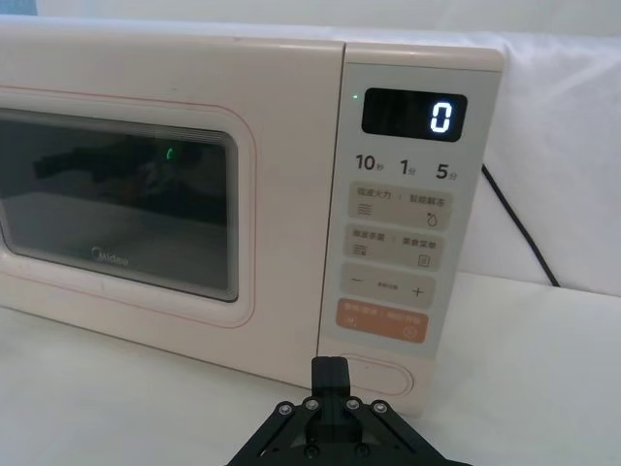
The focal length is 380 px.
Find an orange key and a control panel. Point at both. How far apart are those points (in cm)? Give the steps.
Orange key: pixel (385, 321), depth ≈ 24.9 cm
Control panel: pixel (403, 208), depth ≈ 22.0 cm
Difference across the image ≈ 7.2 cm
Depth difference = 24.9 - 22.0 = 2.9 cm
Total distance = √(difference across the image² + depth difference²) = √(7.2² + 2.9²) = 7.8 cm
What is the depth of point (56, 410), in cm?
27.4
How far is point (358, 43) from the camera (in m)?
0.20
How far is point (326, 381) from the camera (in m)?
0.15
